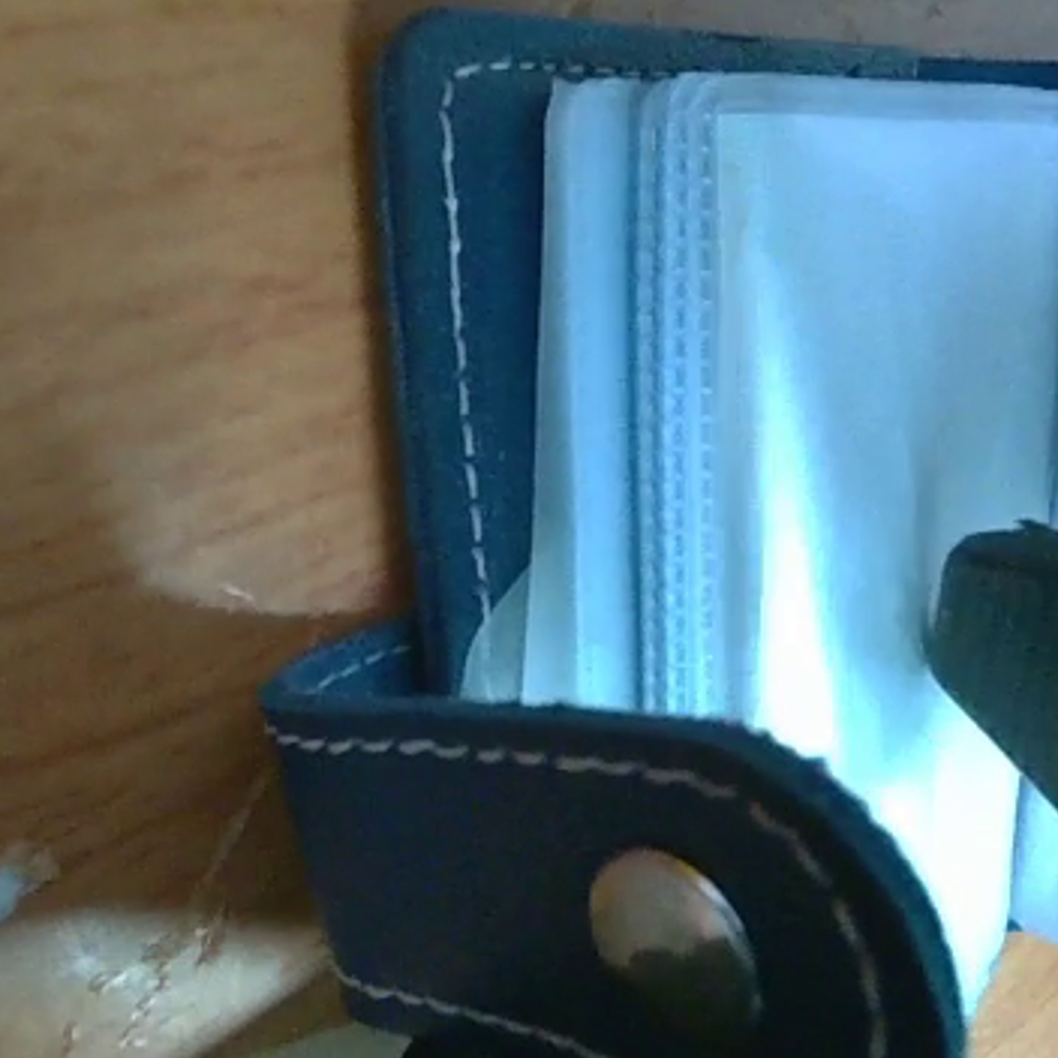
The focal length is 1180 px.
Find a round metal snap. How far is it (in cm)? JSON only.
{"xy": [668, 930], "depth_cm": 5.7}
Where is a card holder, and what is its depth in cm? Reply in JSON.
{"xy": [461, 825], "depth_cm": 6.6}
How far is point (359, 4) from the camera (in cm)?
7.5
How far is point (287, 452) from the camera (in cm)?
7.8
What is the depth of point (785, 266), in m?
0.087
